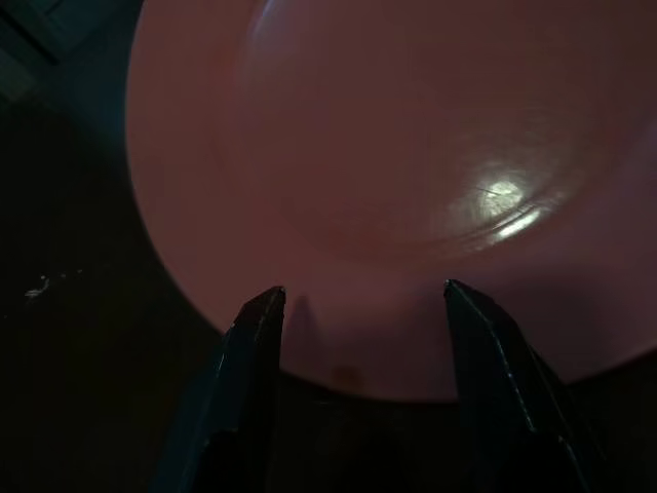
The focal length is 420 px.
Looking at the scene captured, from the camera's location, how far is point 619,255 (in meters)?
0.099

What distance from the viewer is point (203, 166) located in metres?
0.172

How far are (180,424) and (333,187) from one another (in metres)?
0.093

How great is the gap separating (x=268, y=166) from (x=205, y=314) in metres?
0.059

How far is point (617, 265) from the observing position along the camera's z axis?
99mm

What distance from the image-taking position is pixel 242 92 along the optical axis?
16.7cm

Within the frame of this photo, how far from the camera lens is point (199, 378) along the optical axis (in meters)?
0.074

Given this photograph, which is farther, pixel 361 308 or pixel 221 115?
pixel 221 115

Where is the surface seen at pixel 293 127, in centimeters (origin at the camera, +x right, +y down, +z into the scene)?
(-1.5, -4.2, 15.5)

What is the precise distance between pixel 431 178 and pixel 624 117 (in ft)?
0.170

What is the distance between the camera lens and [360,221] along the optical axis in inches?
5.30

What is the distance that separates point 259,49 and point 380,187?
0.082 meters

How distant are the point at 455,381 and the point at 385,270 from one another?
0.037 metres

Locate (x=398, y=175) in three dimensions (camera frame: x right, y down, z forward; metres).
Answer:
(0.021, -0.021, 0.132)

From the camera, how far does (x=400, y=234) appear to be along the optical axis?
0.127 meters

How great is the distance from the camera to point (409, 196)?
5.07 inches

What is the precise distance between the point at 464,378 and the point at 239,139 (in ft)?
0.389

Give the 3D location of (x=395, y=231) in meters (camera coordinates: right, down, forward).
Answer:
(0.019, -0.003, 0.128)

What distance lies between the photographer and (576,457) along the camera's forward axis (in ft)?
0.200

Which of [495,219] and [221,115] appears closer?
[495,219]
